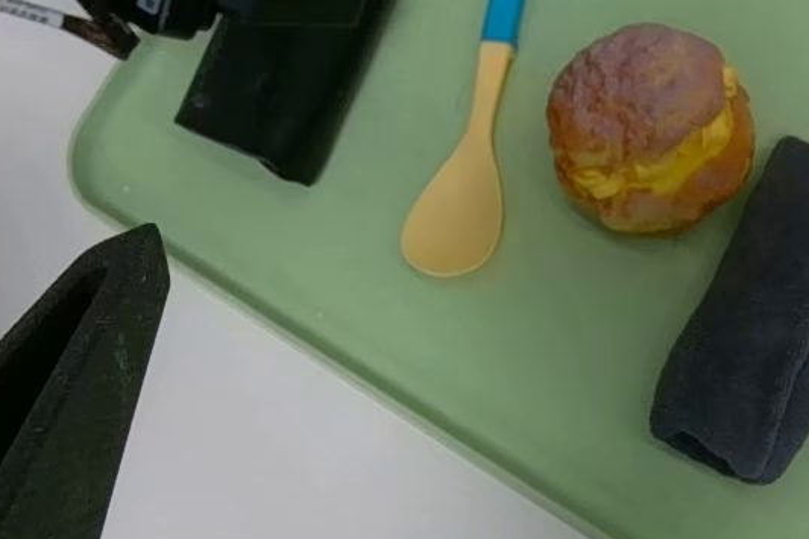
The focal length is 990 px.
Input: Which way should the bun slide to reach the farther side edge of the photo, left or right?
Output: left
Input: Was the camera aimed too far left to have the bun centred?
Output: yes
